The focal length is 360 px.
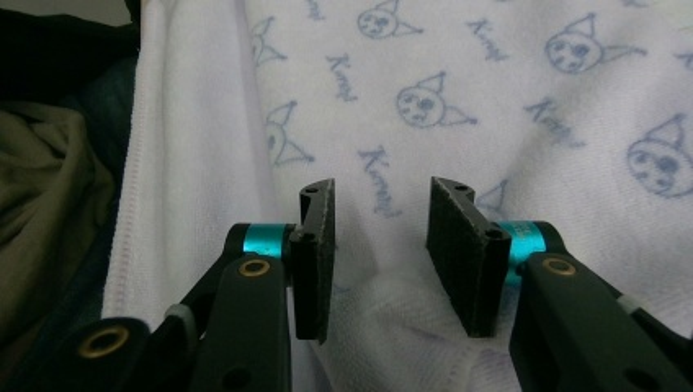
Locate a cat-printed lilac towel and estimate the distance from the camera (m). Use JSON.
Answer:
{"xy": [456, 98], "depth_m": 0.145}

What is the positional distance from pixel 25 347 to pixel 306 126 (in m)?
0.222

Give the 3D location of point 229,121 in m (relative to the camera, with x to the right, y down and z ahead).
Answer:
(-0.050, -0.032, 0.152)

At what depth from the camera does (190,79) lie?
0.161 meters

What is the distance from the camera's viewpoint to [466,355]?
8.7cm

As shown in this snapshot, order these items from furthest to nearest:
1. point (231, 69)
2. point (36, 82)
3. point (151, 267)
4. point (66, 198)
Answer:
1. point (36, 82)
2. point (66, 198)
3. point (231, 69)
4. point (151, 267)

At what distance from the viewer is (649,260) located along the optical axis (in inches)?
3.65

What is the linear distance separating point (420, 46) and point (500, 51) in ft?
0.116

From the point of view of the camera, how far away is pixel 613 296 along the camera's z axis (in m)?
0.064

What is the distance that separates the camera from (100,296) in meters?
0.234

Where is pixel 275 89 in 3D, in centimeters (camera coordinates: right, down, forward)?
(-3.2, -4.8, 16.0)

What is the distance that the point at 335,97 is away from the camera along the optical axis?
0.508ft

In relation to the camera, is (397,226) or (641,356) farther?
(397,226)

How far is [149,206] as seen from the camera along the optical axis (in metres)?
0.135

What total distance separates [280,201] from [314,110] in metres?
0.047

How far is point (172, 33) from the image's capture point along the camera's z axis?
0.582 feet

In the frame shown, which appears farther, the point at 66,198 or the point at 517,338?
the point at 66,198

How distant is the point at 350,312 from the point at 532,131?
91 millimetres
